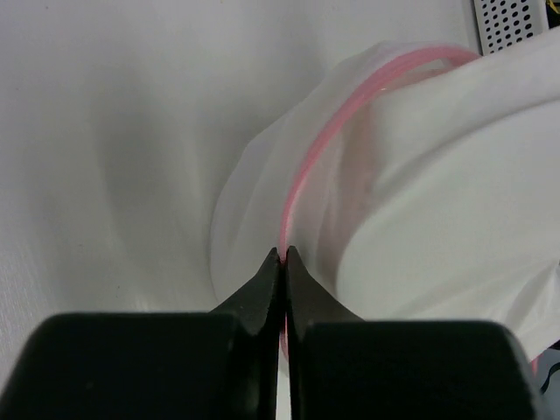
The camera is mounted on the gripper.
[request] Camera distance of the bra at x=455, y=175 in cm? Number only.
[reply] 13.5
[request] distance from camera to the point at x=60, y=192 in cm? Number only.
[reply] 16.7
[request] How much distance separates the camera from the point at x=251, y=213 in cm? Number only.
[reply] 18.0
[request] How far is the point at x=66, y=93 from the bra at x=455, y=175 in cm? Number only.
[reply] 18.7
[request] Find the depth of the point at x=120, y=55. I need it in cm. Number only.
[reply] 18.9
[request] Give me the depth of the point at x=348, y=250. I need it in cm. Number only.
[reply] 13.7
